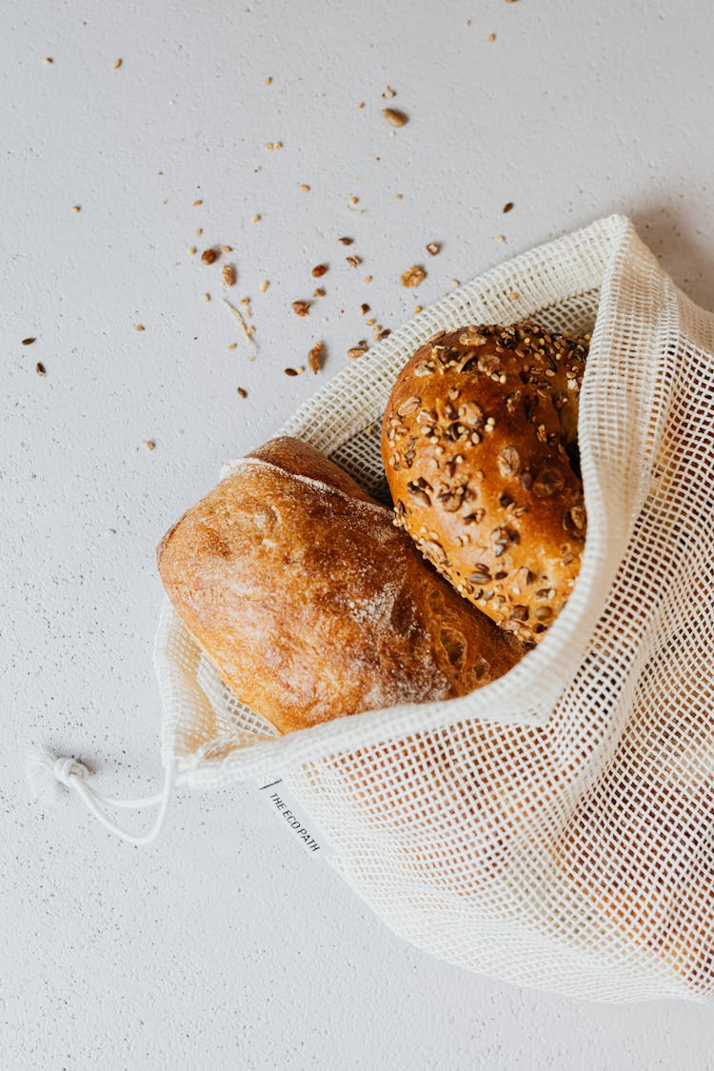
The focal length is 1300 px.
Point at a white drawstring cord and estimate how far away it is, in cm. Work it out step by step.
Location: (77, 781)
Edge pixels: (26, 764), (165, 819)
Span in pixels = √((165 - 26)² + (819 - 764)²) = 149 px
Real span ≈ 5.7 cm
Distance from the camera = focal length × real span / span in pixels = 1300 × 5.7 / 149 = 49.7 cm
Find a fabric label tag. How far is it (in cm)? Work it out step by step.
Location: (295, 819)
Edge pixels: (267, 783), (326, 855)
Span in pixels = √((326 - 267)² + (855 - 783)²) = 93 px
Real span ≈ 3.4 cm
Distance from the camera = focal length × real span / span in pixels = 1300 × 3.4 / 93 = 47.5 cm
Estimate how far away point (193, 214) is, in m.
0.49
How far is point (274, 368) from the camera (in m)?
0.49
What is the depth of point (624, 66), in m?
0.48
